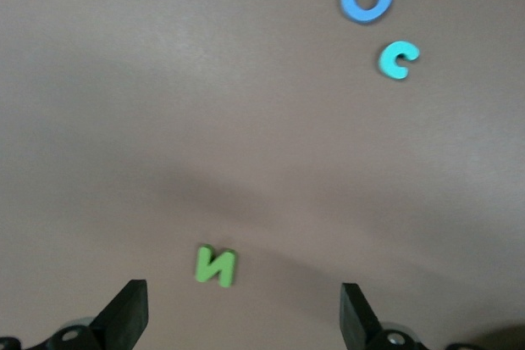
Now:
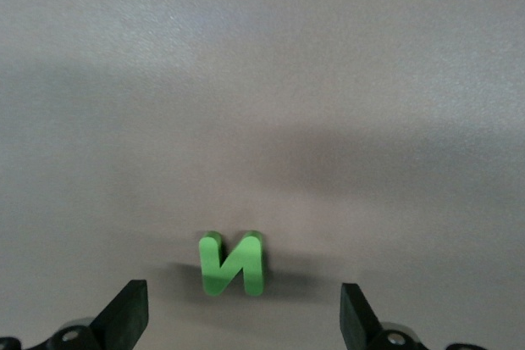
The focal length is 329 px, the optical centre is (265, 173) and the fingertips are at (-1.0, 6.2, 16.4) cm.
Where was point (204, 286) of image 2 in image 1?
[196, 276]
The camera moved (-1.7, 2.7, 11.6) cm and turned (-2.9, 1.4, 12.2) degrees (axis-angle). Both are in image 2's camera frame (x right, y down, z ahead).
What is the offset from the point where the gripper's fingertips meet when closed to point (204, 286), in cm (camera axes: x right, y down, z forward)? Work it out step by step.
Same point in image 1: (196, 276)
Lens distortion: small, but the point shifts too little to triangulate reliably
Depth ≈ 16.2 cm
Right of the camera = (x − centre x) × depth ÷ focal length = (204 − 265) × 16.2 ÷ 329 = -3.0 cm
Down from the camera = (y − centre y) × depth ÷ focal length = (286 − 173) × 16.2 ÷ 329 = 5.6 cm
From the fingertips = (right, down, depth) − fingertips = (-3.0, 5.6, 16.2) − (-1.0, 6.2, 16.4) = (-2.0, -0.6, -0.2) cm
Between the fingers? yes
